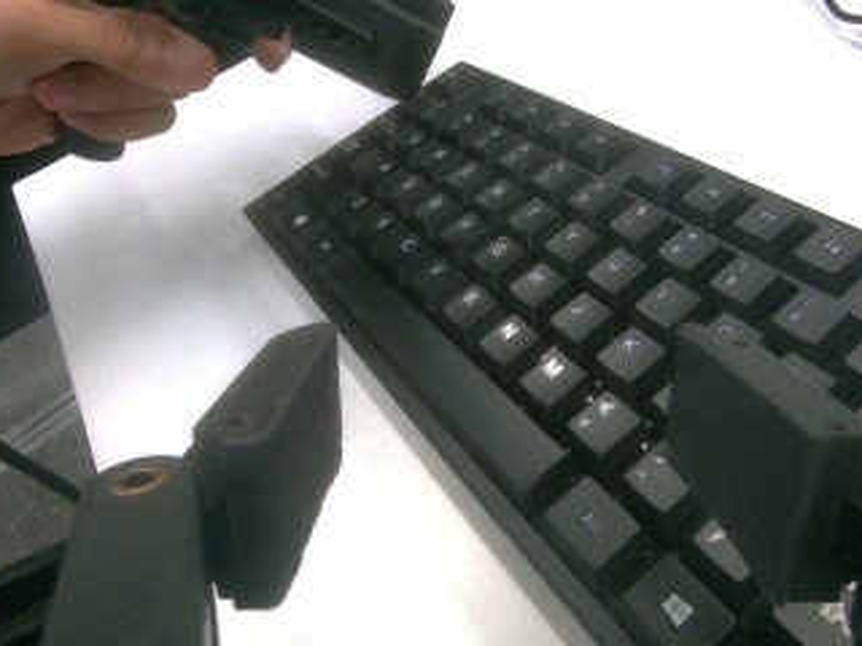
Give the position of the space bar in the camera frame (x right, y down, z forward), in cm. (1.8, 3.5, 14.4)
